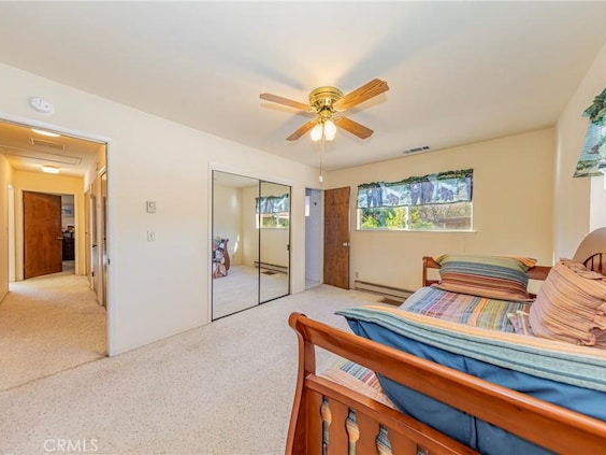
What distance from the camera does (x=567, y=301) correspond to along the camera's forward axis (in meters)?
1.20

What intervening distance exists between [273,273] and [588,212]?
149 inches

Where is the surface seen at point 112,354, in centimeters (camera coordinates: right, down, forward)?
(-182, 121, 243)

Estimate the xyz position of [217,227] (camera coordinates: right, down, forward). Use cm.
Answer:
(-122, 0, 365)

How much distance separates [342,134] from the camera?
130 inches

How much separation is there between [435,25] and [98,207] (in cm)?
471

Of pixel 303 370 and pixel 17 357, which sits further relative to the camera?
pixel 17 357

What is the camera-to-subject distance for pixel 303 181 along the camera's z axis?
4844 mm

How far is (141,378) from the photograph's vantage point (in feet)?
6.90

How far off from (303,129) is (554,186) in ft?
9.88

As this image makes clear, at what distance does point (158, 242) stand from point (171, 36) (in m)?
1.98

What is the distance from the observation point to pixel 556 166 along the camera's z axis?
2982 millimetres

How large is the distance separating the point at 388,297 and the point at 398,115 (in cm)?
297

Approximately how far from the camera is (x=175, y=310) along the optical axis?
296 cm

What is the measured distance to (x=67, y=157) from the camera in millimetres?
4144

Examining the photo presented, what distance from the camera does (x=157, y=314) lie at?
2.79 meters

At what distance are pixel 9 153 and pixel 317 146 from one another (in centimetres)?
484

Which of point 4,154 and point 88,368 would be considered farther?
point 4,154

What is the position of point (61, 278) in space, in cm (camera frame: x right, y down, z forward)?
(-535, 112, 566)

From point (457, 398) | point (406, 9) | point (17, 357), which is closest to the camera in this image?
point (457, 398)

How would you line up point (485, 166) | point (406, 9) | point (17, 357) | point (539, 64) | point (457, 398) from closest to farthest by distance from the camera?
point (457, 398) < point (406, 9) < point (539, 64) < point (17, 357) < point (485, 166)

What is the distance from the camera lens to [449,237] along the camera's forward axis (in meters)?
3.88

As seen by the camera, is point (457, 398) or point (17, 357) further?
point (17, 357)
